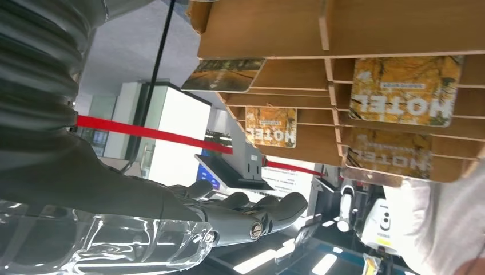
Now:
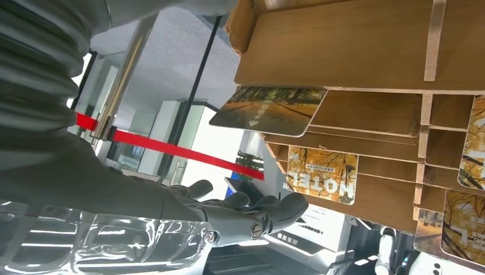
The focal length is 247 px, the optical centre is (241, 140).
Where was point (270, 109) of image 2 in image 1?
[225, 75]
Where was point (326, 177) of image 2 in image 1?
[275, 129]
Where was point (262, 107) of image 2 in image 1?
[220, 74]
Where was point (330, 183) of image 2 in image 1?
[278, 133]
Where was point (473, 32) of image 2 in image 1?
[349, 17]
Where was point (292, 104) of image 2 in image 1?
[241, 71]
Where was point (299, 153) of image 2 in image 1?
[253, 112]
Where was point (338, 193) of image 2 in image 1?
[284, 140]
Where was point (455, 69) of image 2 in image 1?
[340, 41]
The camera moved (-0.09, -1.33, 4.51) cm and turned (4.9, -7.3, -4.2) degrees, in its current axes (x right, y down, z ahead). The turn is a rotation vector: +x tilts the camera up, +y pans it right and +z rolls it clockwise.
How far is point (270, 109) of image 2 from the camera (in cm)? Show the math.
Match in image 1: (225, 75)
Lens distortion: small
Without the rotation = (225, 75) rotated by (-4.9, 7.3, 4.2) degrees = (260, 97)
Disparity in y = 97 - 109 = -12 px
Pixels from centre = 97 - 140 = -43 px
Depth = (focal length * move down - pixels from centre * move ahead) / disparity = (247 * (-1.33) - (-43) * 4.51) / (-12) = (-328.51 - (-193.93)) / (-12) = -134.58 / (-12) = 11.2 cm
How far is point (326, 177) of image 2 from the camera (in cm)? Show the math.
Match in image 1: (275, 129)
Lens distortion: small
Without the rotation = (275, 129) rotated by (-4.9, 7.3, 4.2) degrees = (308, 154)
Disparity in y = 154 - 177 = -23 px
Pixels from centre = 154 - 140 = 14 px
Depth = (focal length * move down - pixels from centre * move ahead) / disparity = (247 * (-1.33) - 14 * 4.51) / (-23) = (-328.51 - 63.14) / (-23) = -391.65 / (-23) = 17.0 cm
